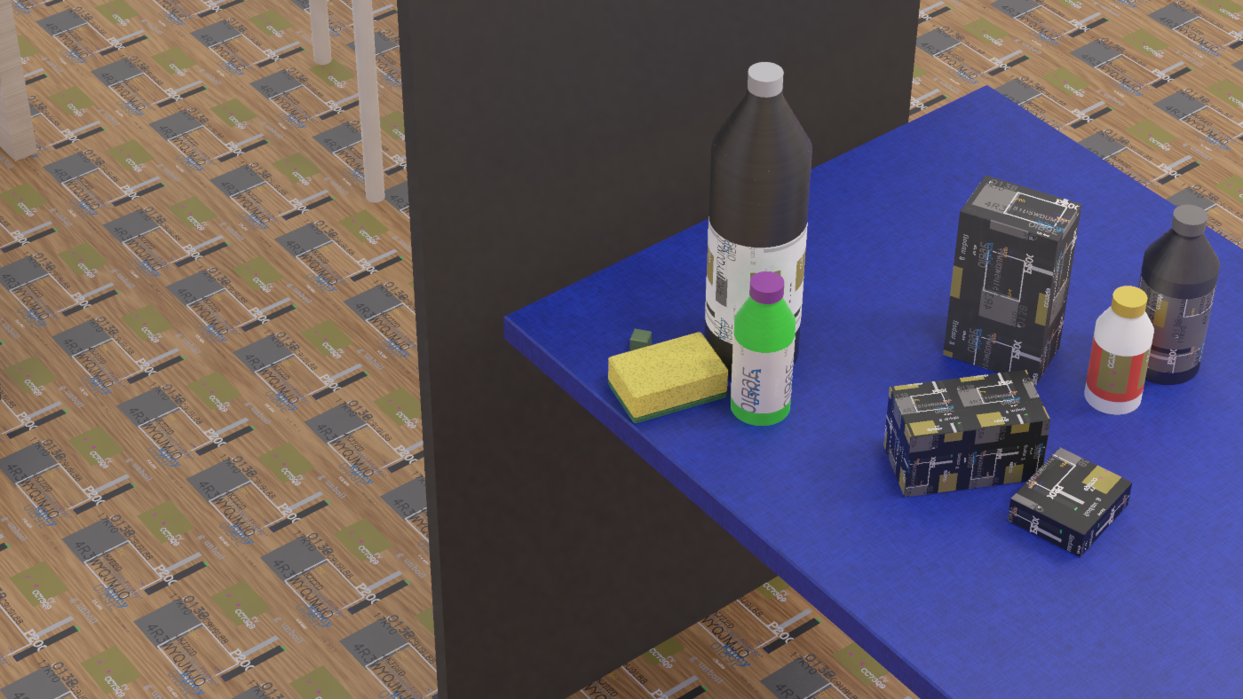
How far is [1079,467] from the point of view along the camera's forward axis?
7.233ft

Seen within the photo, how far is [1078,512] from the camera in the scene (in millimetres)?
2162

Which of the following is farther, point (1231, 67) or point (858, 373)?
point (1231, 67)

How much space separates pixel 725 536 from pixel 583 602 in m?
0.217

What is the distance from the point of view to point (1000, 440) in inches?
86.30

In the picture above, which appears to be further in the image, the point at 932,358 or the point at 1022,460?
the point at 932,358

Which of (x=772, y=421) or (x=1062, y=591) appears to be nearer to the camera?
(x=1062, y=591)

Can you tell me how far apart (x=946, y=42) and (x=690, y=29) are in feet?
5.413

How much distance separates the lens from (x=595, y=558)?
2.919 m

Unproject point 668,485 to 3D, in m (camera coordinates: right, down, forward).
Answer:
(0.054, 0.157, 2.934)

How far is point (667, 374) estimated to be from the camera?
228.6 cm

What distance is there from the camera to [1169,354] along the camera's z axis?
2308mm

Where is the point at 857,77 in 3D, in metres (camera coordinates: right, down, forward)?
(0.255, -0.295, 2.753)

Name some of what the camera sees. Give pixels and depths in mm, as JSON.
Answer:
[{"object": "sponge", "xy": [668, 377], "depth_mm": 2284}, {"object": "bottle", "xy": [1179, 295], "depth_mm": 2264}]

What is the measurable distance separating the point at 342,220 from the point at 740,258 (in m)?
1.589

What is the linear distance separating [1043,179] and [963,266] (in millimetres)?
323

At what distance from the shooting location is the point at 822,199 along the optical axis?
2544 millimetres

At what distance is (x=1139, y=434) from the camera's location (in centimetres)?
228.0
